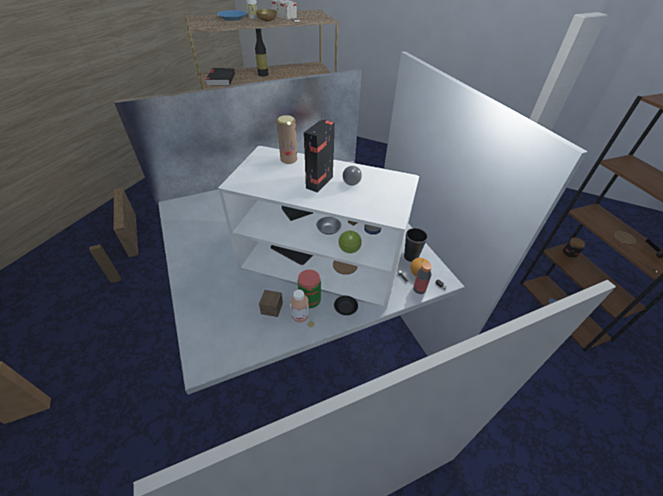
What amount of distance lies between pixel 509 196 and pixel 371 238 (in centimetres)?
49.8

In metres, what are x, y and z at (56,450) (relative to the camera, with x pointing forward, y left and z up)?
(1.636, 1.284, -0.944)

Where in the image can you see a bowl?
(328, 225)

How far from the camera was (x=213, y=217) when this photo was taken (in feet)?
4.677

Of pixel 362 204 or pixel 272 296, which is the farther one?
pixel 272 296

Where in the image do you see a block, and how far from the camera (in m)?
(270, 303), 1.061 m

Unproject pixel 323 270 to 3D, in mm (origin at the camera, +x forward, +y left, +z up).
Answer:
(1218, 29, -78)

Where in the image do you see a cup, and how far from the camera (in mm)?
(414, 247), 1208 mm

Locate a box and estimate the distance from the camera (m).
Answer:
[319,155], 0.908 m

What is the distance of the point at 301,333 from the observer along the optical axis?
105.1 cm

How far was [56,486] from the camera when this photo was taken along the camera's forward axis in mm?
1534

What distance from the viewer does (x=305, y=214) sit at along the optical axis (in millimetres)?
1160

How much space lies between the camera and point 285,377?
1908 millimetres

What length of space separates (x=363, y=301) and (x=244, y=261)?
440 millimetres

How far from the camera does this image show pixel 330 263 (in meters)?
1.242

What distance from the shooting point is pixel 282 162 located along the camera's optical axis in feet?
3.550

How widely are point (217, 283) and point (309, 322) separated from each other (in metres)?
0.351

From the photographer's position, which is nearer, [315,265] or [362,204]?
[362,204]

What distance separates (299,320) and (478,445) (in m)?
1.254

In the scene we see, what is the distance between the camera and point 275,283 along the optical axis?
1187mm

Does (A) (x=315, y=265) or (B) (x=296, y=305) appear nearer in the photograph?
(B) (x=296, y=305)
